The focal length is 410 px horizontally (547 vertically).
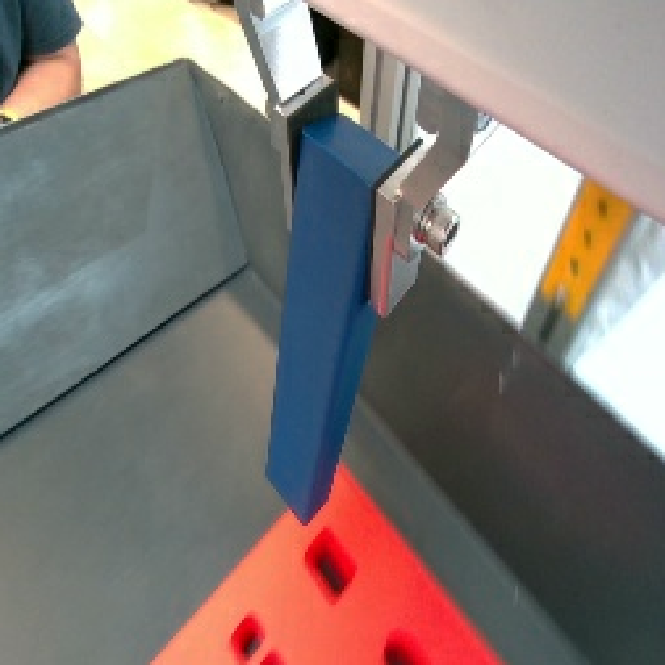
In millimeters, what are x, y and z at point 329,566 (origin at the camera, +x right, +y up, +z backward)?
(-2, -147, -343)

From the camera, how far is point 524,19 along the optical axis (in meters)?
0.063

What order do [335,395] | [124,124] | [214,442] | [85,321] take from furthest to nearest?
[124,124] → [85,321] → [214,442] → [335,395]

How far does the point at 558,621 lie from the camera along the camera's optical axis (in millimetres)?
334

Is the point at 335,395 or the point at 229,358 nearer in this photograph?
the point at 335,395

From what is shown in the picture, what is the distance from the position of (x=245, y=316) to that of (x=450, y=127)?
16.36 inches

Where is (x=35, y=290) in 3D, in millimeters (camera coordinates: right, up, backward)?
(-307, 33, -415)

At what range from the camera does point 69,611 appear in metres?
0.328

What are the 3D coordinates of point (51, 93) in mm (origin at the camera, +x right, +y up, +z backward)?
(-513, 328, -734)

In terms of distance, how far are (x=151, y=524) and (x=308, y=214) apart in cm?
32.2

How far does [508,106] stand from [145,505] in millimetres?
395

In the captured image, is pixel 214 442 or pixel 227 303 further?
pixel 227 303

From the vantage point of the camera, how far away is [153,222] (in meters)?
0.475

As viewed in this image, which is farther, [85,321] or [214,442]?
[85,321]

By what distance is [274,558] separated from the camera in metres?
0.309

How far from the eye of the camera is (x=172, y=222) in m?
0.485

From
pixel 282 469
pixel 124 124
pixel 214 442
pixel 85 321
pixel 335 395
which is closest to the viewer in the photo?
pixel 335 395

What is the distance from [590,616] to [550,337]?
163mm

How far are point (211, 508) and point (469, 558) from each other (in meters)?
0.235

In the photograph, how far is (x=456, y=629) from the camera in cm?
29.0

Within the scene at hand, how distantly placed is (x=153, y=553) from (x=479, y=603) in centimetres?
28.2

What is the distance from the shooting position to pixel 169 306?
48.0 centimetres

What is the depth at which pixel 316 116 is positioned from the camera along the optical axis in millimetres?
130
